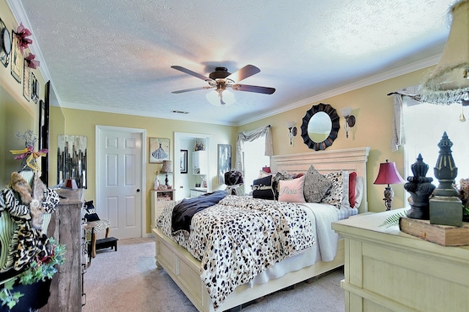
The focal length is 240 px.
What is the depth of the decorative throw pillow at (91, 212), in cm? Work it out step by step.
Edge pixels: (85, 201), (93, 221)
Real size ≈ 33.1 cm
Size in pixels = √((93 − 85)² + (221 − 201)²) = 22 px
Depth = focal length × real size ÷ size in pixels = 240 × 33.1 ÷ 22 = 361.1 cm
